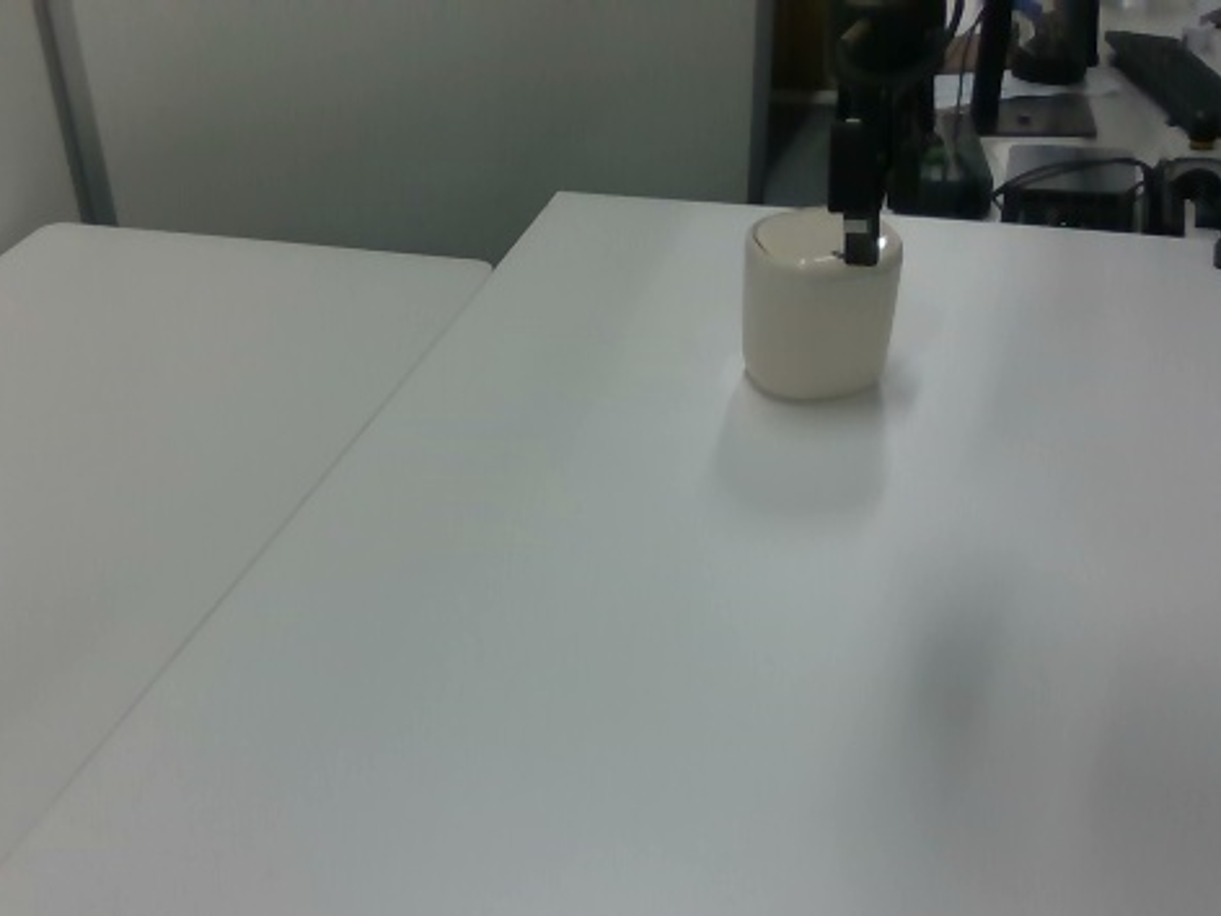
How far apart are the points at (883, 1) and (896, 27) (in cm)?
1.7
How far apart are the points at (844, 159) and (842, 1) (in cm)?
10.1
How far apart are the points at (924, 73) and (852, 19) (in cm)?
5.8
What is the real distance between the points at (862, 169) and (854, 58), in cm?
6.9
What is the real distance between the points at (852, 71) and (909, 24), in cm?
4.3
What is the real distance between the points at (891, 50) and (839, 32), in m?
0.035
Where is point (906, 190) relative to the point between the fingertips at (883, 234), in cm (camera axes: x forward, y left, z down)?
1.9, -2.1, -3.6
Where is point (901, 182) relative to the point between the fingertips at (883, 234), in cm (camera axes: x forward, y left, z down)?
1.8, -1.7, -4.1
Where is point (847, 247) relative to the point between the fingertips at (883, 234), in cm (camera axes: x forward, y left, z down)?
-4.3, 3.5, 1.9
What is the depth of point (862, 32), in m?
0.975
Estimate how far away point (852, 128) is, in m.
0.982
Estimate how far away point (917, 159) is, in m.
1.089
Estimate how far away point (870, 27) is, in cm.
98.0
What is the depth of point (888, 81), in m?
0.986
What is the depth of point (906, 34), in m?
0.969
